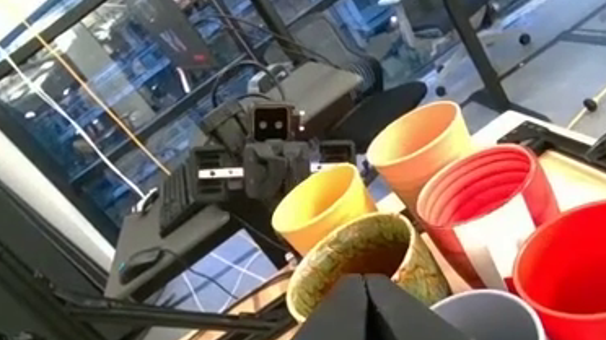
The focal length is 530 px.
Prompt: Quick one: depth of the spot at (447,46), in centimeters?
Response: 357.3 centimeters

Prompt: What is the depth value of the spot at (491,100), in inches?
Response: 116.4 inches

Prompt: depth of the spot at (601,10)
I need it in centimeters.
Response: 309.6 centimeters

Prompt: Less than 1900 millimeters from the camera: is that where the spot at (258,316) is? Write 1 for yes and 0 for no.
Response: 1

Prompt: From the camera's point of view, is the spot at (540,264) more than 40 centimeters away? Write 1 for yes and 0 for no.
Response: 0

